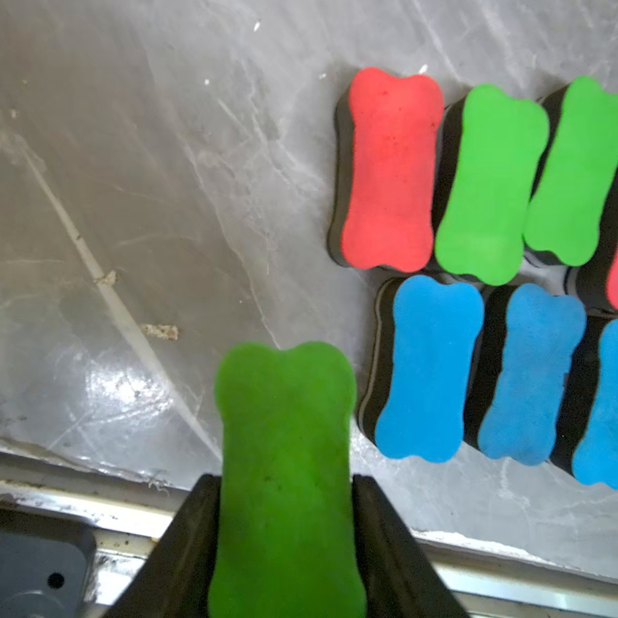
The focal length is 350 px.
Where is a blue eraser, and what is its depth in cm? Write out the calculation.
Pixel: (544, 320)
Edge pixels: (513, 458), (551, 295)
Size in the image = √((551 − 513)² + (458 − 295)²) = 167 px
Actual size ≈ 6.9 cm
Depth = focal length × actual size ÷ size in the image = 350 × 6.9 ÷ 167 = 14.5 cm
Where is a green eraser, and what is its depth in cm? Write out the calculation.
Pixel: (290, 500)
Edge pixels: (222, 480), (350, 480)
Size in the image = 350 − 222 = 128 px
Actual size ≈ 3.4 cm
Depth = focal length × actual size ÷ size in the image = 350 × 3.4 ÷ 128 = 9.3 cm
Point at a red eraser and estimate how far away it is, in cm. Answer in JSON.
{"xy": [396, 108], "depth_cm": 13.3}
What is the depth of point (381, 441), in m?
0.15
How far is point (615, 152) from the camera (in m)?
0.15
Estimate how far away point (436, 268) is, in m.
0.14
